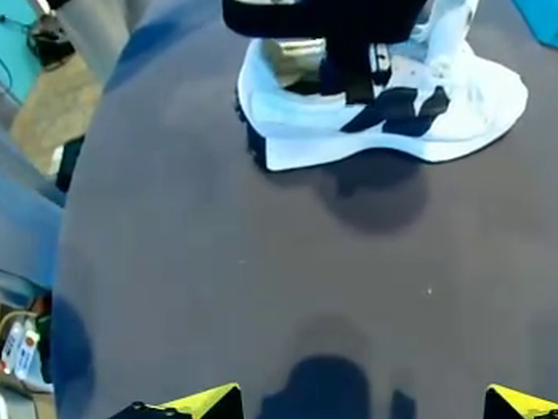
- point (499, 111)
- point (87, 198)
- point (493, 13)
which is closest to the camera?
point (499, 111)

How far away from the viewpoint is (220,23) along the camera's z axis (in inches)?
17.38

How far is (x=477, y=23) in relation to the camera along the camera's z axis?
39.0 centimetres

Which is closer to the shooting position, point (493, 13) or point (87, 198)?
point (87, 198)

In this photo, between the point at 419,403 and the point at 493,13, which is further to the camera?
the point at 493,13

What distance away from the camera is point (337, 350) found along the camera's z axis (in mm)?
254

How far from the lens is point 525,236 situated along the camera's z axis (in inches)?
10.31

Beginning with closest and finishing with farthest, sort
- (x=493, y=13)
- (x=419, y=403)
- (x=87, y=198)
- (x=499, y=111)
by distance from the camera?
1. (x=419, y=403)
2. (x=499, y=111)
3. (x=87, y=198)
4. (x=493, y=13)

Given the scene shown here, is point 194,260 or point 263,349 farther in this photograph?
point 194,260

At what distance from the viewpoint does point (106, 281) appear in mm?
312

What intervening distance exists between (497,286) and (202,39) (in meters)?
0.47

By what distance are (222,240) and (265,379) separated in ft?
0.42

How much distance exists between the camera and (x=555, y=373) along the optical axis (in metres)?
0.20

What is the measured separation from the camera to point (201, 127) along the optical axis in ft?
1.19

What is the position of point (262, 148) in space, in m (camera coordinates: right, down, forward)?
(-0.018, -0.061, 0.338)

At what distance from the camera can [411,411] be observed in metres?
0.22

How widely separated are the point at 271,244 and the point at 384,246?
99 mm

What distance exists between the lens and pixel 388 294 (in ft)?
0.87

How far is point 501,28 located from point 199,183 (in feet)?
1.57

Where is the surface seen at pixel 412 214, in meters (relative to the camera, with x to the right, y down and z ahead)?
(0.120, 0.003, 0.288)

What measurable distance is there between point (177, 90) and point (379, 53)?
0.943ft

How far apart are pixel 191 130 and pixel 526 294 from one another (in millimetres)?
382

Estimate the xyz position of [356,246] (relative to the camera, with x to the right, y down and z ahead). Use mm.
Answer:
(67, 32, 285)
